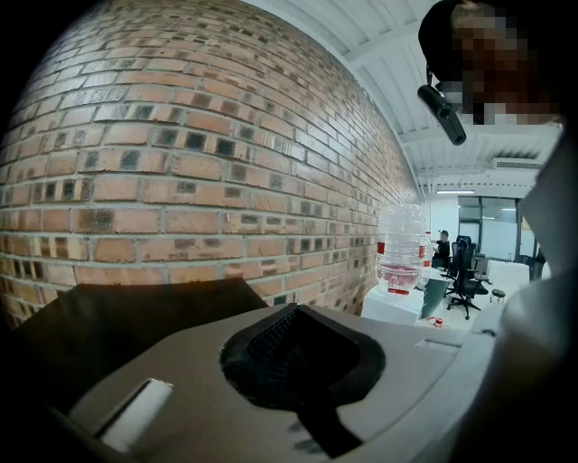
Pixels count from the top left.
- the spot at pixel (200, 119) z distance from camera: 23.0cm
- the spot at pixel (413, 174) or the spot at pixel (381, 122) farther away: the spot at pixel (413, 174)
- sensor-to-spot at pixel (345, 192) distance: 58.7cm
